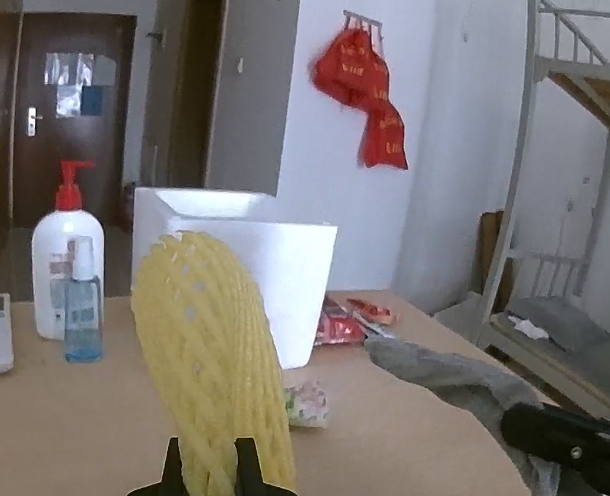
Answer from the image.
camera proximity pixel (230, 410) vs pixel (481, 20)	pixel (230, 410)
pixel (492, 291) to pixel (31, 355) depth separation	128 cm
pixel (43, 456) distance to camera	27 cm
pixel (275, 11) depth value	180 cm
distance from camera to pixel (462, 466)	37 cm
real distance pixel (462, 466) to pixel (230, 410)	35 cm
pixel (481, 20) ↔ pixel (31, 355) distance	258 cm
